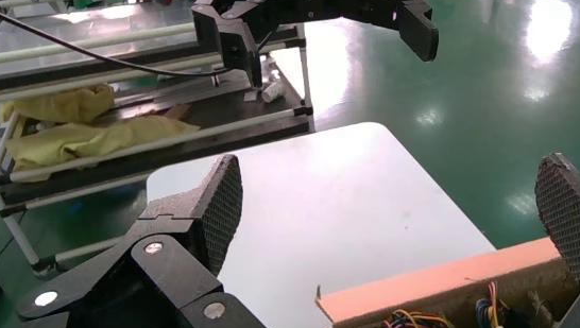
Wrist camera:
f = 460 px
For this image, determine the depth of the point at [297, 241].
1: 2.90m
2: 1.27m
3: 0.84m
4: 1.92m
3
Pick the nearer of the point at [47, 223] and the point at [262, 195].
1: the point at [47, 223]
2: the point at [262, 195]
2
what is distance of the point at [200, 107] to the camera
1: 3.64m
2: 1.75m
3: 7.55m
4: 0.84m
2
